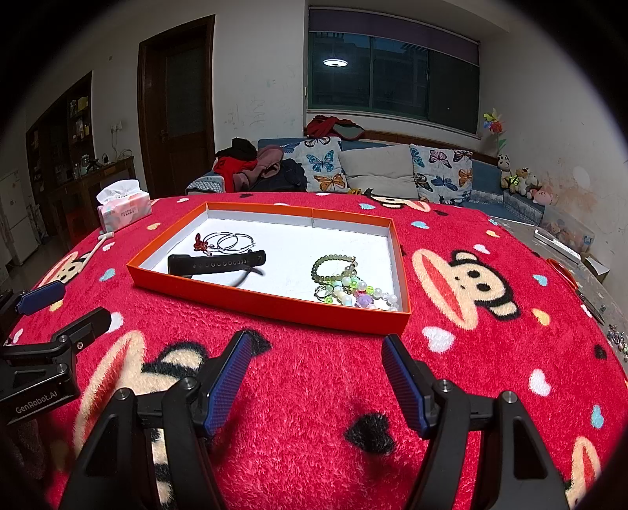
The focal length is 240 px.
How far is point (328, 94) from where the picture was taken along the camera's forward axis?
6.851 ft

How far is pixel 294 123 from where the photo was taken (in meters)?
1.749

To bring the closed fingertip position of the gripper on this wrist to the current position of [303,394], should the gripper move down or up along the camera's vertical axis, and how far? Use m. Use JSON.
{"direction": "down", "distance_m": 0.048}

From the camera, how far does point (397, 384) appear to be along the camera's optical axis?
85 millimetres

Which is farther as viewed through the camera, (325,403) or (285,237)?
(285,237)

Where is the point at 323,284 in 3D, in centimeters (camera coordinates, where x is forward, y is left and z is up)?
(24.6, -0.9, -1.4)

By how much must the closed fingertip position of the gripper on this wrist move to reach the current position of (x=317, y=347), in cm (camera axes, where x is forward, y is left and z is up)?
(5.7, -0.1, -2.5)

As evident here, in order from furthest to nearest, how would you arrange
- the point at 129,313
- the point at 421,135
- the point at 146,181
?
the point at 421,135 > the point at 146,181 > the point at 129,313

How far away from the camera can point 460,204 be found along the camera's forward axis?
1.666 m

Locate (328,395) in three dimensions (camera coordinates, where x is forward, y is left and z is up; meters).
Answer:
(0.150, -0.009, -0.086)

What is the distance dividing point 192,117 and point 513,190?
10.054 feet

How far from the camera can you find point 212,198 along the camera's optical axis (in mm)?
494

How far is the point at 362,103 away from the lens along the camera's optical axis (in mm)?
2150

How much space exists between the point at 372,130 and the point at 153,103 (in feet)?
7.196

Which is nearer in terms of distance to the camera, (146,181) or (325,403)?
(325,403)

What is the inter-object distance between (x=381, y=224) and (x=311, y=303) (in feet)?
0.655

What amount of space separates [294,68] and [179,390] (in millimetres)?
2187

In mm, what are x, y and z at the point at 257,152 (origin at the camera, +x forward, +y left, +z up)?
(1550, 414, 852)

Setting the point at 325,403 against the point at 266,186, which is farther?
the point at 266,186

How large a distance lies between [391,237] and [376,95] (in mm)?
2656

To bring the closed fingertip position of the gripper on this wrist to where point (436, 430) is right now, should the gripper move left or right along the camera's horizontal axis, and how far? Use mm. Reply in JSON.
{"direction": "right", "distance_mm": 34}

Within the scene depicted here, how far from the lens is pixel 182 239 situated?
0.317 m

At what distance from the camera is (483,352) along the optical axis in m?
0.170

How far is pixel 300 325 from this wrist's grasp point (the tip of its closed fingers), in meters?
0.078

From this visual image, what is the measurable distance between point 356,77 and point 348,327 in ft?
9.238

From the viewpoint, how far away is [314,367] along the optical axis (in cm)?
16.9

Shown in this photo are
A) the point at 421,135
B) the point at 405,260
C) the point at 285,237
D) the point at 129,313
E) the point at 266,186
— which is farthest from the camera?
the point at 421,135
